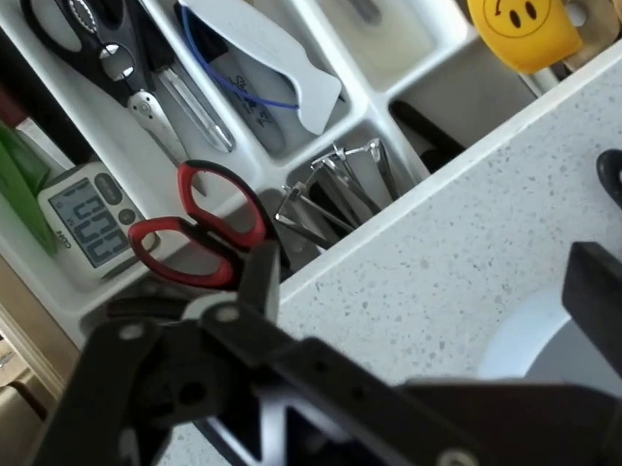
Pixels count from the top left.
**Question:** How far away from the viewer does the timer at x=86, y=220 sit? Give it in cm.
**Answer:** 41.0 cm

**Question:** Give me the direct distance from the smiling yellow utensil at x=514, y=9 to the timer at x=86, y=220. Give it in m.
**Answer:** 0.361 m

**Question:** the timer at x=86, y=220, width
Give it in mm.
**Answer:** 59 mm

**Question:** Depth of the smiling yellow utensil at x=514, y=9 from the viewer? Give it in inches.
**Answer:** 15.6 in

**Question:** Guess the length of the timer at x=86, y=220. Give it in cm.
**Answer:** 8.7 cm

